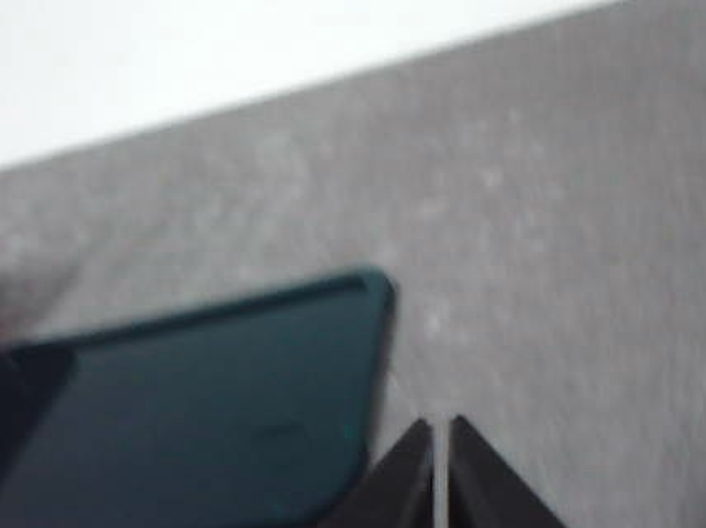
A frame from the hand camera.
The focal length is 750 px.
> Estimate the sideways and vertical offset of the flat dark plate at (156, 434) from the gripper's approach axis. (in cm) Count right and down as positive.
(-13.3, 13.1)
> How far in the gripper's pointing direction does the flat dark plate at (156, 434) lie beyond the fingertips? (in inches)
7.8
